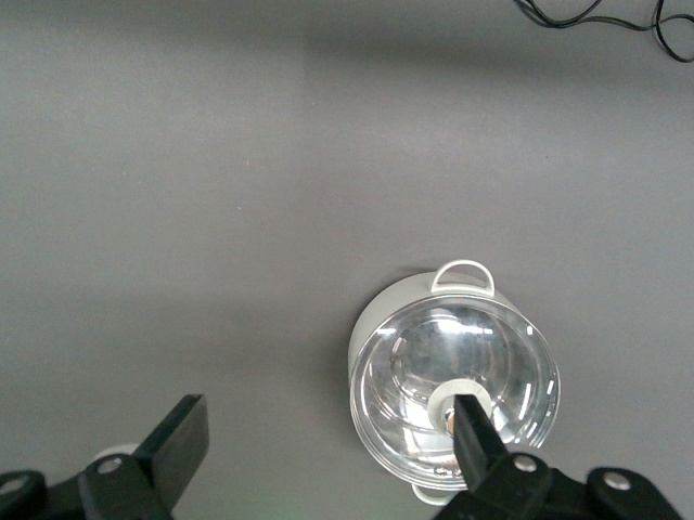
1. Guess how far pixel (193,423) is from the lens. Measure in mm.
About 141 mm.
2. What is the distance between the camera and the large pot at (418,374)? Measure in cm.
About 58.2 cm from the camera.
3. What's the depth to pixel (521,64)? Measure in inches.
Its depth is about 21.4 in.
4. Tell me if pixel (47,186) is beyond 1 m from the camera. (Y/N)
N
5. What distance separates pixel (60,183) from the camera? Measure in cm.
It's roughly 57.5 cm from the lens.
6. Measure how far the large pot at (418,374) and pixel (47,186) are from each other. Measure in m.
The distance is about 0.576 m.
